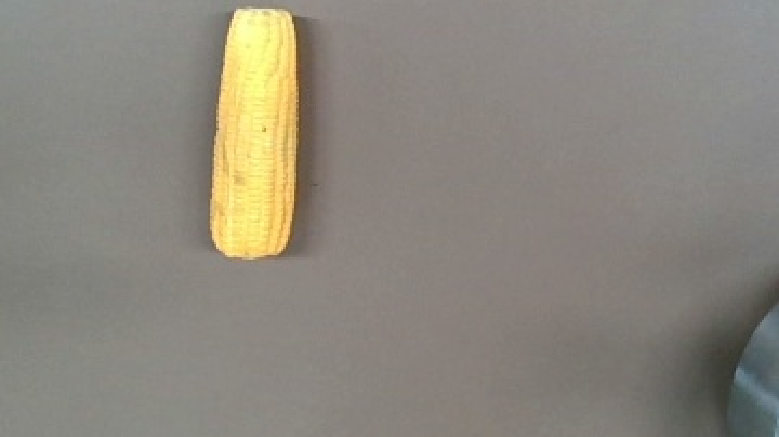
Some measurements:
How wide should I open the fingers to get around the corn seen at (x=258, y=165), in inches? About 2.0 inches
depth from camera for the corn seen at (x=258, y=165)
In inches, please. About 19.7 inches
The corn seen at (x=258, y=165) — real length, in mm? About 153 millimetres
